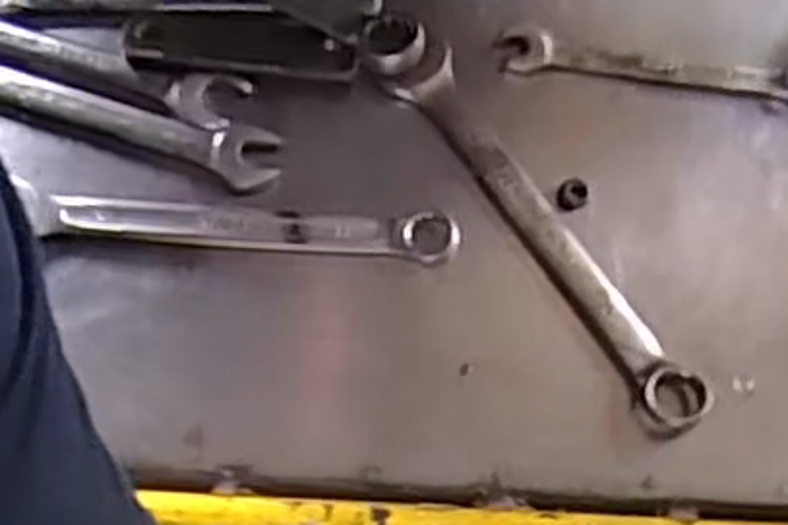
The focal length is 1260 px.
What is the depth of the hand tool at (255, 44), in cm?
43.5
